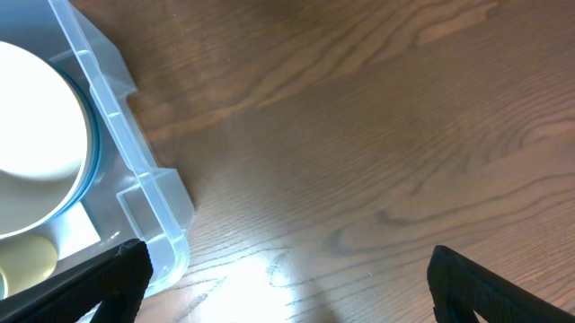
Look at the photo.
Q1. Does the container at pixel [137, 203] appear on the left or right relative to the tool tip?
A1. left

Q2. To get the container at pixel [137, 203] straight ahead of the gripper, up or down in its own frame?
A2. down

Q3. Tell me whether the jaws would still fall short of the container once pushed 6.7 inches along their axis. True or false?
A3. true

